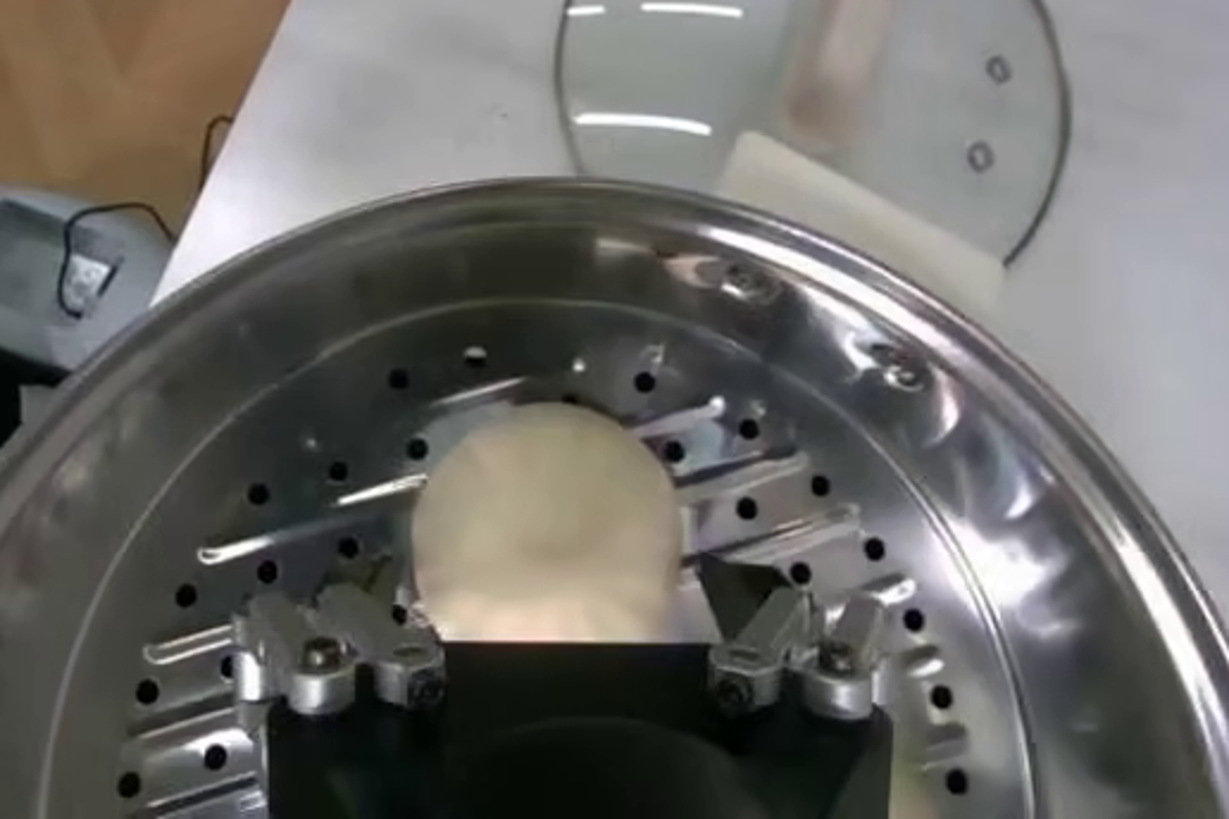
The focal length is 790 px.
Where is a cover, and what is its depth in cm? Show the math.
Pixel: (794, 63)
Endpoints: (558, 103), (1068, 103)
Size in pixels = 1068 - 558 = 510 px
Actual size ≈ 28.8 cm
Distance = focal length * actual size / size in pixels = 790 * 28.8 / 510 = 44.6 cm
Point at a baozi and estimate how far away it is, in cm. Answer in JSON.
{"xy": [544, 517], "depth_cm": 20.0}
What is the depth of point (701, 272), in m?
0.209
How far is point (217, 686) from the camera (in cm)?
22.6
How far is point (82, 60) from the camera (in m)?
1.255
